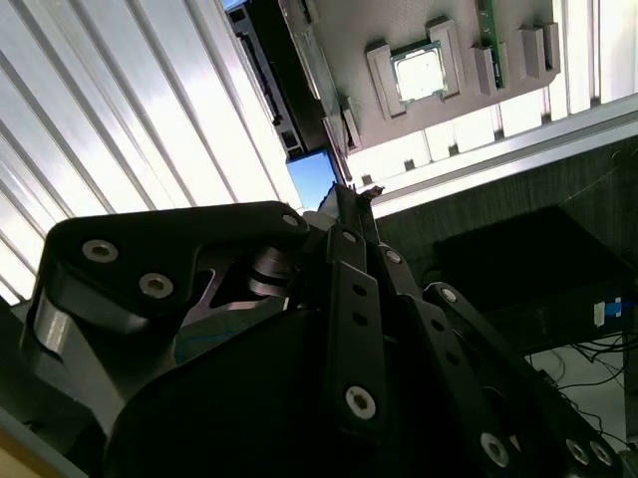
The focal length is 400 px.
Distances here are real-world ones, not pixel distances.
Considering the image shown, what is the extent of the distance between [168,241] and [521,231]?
1.32 m

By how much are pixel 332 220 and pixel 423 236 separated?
1.23 m

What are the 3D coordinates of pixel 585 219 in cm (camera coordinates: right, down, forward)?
(87.6, -5.6, 127.7)

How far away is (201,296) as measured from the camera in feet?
0.31

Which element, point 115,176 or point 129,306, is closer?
point 129,306

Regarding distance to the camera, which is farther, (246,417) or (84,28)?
(84,28)

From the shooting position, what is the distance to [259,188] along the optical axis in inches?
14.33

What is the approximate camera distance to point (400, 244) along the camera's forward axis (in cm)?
133.8

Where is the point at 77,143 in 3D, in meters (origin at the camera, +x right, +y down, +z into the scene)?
(-0.210, -0.081, 0.342)

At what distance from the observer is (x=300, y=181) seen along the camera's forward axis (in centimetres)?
18.9

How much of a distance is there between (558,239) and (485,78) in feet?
3.37

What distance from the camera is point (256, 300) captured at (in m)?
0.11

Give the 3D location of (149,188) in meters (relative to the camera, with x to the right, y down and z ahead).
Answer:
(-0.156, -0.045, 0.364)

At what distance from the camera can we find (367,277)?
101 mm

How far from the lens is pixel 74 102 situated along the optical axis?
1.062ft

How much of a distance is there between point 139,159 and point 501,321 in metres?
0.99

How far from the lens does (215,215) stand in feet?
0.33

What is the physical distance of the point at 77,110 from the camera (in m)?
0.33

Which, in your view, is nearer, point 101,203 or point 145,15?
point 145,15

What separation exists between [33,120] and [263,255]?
0.34 metres

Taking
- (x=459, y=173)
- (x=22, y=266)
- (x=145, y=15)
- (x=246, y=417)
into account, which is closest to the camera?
(x=246, y=417)

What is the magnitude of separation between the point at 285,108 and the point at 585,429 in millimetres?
153

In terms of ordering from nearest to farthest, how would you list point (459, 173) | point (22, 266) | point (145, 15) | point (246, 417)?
1. point (246, 417)
2. point (145, 15)
3. point (459, 173)
4. point (22, 266)
